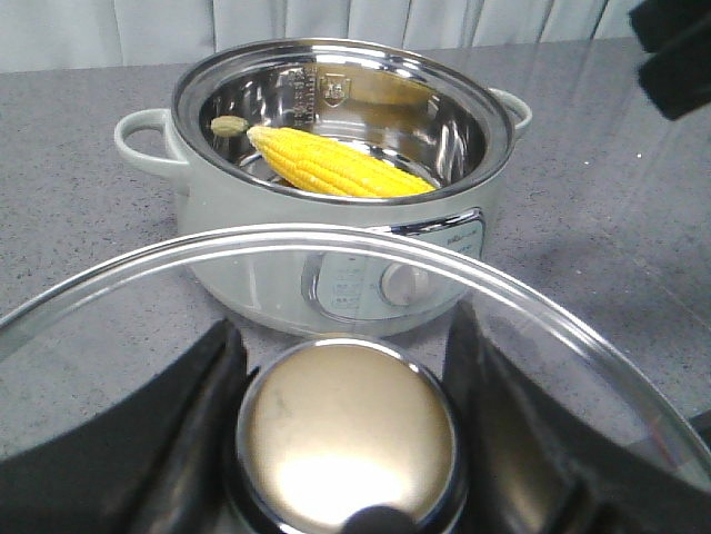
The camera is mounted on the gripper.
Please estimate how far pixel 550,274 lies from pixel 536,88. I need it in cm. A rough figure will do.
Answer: Roughly 41cm.
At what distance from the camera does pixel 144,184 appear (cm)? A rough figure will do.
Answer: About 51cm.
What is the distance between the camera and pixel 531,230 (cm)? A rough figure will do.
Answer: I'd say 52cm.
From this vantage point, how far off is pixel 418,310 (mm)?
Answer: Around 282mm.
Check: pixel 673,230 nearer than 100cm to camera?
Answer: Yes
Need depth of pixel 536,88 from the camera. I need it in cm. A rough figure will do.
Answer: Roughly 78cm from the viewpoint.
